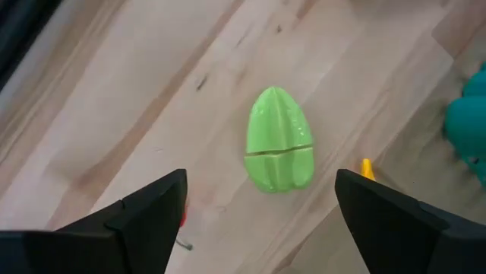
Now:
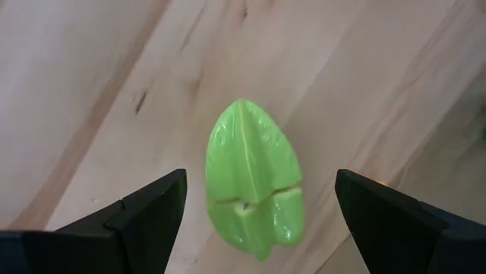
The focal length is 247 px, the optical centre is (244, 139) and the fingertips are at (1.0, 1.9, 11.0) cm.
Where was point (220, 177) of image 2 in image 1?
[259, 135]
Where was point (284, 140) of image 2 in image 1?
[302, 115]
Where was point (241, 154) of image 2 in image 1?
[274, 120]
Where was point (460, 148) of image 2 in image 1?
[425, 139]
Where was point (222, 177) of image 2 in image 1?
[260, 135]
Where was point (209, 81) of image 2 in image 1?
[250, 73]
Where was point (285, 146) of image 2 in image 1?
[302, 119]
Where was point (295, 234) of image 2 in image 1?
[307, 179]
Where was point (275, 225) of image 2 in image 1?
[294, 171]
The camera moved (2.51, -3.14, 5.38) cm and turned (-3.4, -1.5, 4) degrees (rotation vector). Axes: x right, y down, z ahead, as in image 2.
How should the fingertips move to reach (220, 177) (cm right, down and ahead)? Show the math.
Same point in image 1: (259, 135)
Lens distortion: small
Without the rotation = (259, 135) rotated by (3.4, 1.5, -4) degrees = (265, 119)
Disparity in y = 119 - 177 = -58 px
Pixels from centre = 119 - 139 = -20 px
Depth = (focal length × move down - pixels from centre × move ahead) / disparity = (247 × (-3.14) - (-20) × 5.38) / (-58) = (-775.58 - (-107.6)) / (-58) = -667.98 / (-58) = 11.5 cm
Right of the camera = (x - centre x) × depth / focal length = (220 - 244) × 11.5 / 247 = -1.1 cm
Down from the camera = (y - centre y) × depth / focal length = (177 - 139) × 11.5 / 247 = 1.8 cm
Offset = (right, down, depth) - fingertips = (-1.1, 1.8, 11.5) - (1.0, 1.9, 11.0) = (-2.1, -0.1, 0.5) cm
Between the fingers? maybe
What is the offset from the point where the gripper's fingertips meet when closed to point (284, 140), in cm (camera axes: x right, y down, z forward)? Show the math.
Same point in image 1: (302, 115)
Lens distortion: small
Without the rotation = (302, 115) rotated by (3.4, 1.5, -4) degrees = (307, 96)
Disparity in y = 96 - 140 = -44 px
Pixels from centre = 96 - 139 = -43 px
Depth = (focal length × move down - pixels from centre × move ahead) / disparity = (247 × (-3.14) - (-43) × 5.38) / (-44) = (-775.58 - (-231.34)) / (-44) = -544.24 / (-44) = 12.4 cm
Right of the camera = (x - centre x) × depth / focal length = (284 - 244) × 12.4 / 247 = 2.0 cm
Down from the camera = (y - centre y) × depth / focal length = (140 - 139) × 12.4 / 247 = 0.1 cm
Offset = (right, down, depth) - fingertips = (2.0, 0.1, 12.4) - (1.0, 1.9, 11.0) = (1.0, -1.8, 1.4) cm
Between the fingers? no
